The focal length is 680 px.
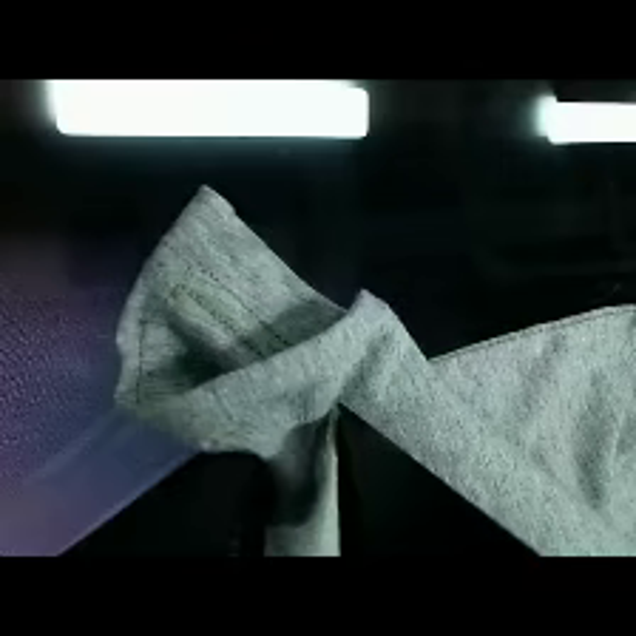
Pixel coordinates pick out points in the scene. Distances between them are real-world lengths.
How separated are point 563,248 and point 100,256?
136mm

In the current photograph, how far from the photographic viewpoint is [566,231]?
7.98 inches

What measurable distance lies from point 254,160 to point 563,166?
9.7 centimetres

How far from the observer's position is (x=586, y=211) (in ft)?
0.672

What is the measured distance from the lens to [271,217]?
0.519 ft

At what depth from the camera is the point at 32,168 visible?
0.437 ft

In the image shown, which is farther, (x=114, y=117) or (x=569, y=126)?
(x=569, y=126)

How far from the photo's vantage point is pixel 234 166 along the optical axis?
151mm

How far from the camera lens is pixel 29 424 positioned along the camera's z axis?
0.143 m

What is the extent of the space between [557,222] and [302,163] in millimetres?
86

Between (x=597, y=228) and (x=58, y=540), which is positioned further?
(x=597, y=228)

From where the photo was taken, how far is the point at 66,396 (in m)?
0.145

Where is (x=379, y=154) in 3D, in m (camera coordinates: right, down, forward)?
(0.020, -0.043, 0.168)

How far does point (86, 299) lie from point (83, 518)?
0.162ft

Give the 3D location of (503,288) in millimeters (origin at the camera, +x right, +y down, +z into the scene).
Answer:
(59, -12, 195)

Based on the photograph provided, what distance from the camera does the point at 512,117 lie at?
0.605 feet

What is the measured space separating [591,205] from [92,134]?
14.7cm

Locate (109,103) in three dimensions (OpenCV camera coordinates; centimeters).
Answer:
(-3.8, -4.5, 13.7)

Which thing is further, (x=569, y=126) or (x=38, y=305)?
(x=569, y=126)

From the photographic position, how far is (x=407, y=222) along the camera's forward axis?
0.176 meters

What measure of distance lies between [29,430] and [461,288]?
11.6 cm
